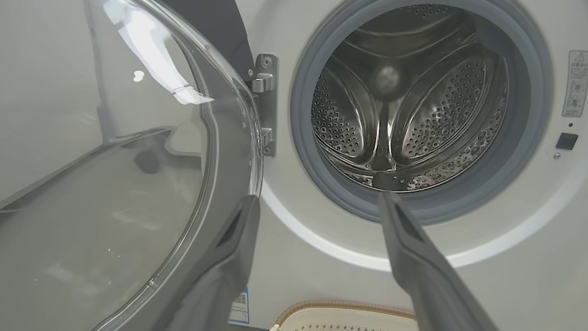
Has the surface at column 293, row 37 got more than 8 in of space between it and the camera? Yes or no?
Yes.
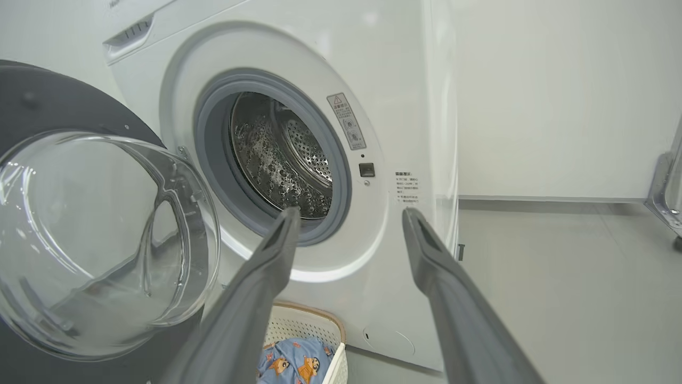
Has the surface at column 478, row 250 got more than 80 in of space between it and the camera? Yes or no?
No.
